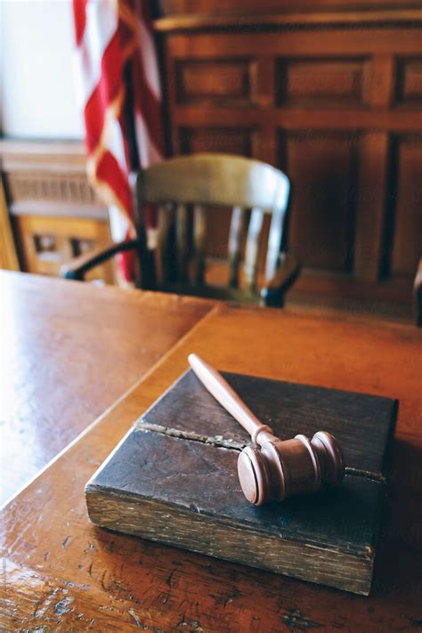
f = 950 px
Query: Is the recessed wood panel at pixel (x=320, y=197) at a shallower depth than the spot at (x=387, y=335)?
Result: No
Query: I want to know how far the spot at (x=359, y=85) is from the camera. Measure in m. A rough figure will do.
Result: ~3.0 m
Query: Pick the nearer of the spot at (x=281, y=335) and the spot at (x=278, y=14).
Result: The spot at (x=281, y=335)
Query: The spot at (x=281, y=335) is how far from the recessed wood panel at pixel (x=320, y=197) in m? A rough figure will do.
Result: ~1.4 m
